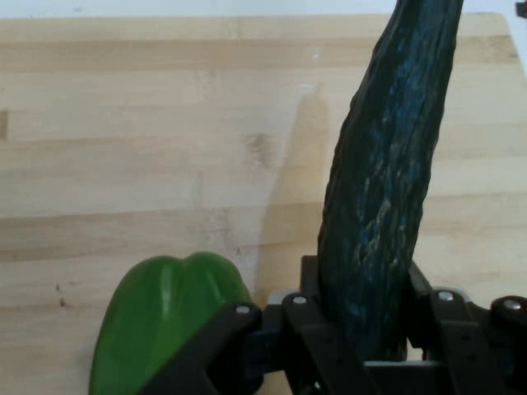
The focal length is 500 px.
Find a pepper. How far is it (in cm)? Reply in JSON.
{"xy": [167, 296], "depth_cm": 21.6}
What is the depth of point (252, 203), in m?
0.300
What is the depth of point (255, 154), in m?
0.314
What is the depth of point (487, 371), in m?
0.098
